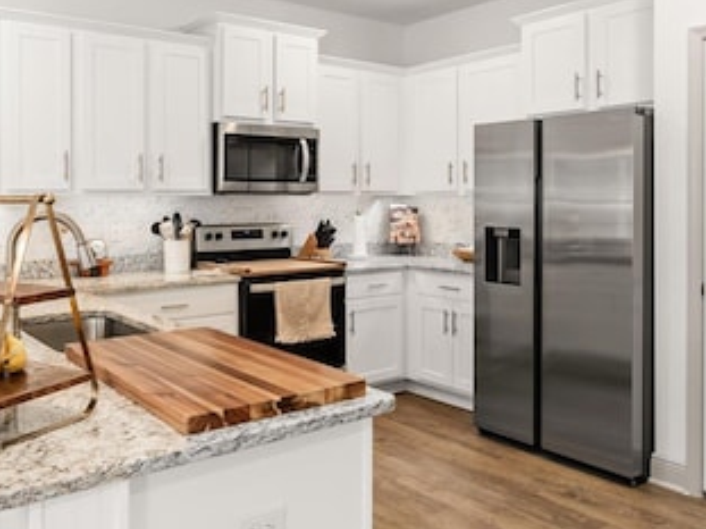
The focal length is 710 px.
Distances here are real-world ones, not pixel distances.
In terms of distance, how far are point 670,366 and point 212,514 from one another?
112 inches

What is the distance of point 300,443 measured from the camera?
1.45 metres

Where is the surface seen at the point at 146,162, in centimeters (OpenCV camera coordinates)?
(-121, -60, 401)

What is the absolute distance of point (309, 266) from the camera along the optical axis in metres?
4.43

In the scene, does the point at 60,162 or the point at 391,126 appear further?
the point at 391,126

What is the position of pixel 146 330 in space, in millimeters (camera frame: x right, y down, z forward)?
(-697, 218, 2339)

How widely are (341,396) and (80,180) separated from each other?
280 centimetres

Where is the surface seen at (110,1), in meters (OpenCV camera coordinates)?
(-1.49, -1.61, 4.11)

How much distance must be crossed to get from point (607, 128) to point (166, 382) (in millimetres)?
2751

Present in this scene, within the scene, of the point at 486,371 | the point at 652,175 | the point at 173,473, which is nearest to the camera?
the point at 173,473

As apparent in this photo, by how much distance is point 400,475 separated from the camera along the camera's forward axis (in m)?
3.63

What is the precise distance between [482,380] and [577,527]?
47.1 inches

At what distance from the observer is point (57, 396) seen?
1512mm

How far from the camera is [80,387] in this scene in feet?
5.21

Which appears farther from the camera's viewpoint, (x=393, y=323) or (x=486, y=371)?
(x=393, y=323)

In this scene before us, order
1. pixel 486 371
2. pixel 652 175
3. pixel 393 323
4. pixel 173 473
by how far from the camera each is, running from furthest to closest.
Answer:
pixel 393 323 → pixel 486 371 → pixel 652 175 → pixel 173 473

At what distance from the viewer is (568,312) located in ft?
12.4

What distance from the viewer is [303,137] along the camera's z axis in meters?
4.65

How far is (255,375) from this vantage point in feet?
5.20

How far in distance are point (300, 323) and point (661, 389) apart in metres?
1.93

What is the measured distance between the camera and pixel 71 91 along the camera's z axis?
3.68m

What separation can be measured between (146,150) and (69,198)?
0.54 m
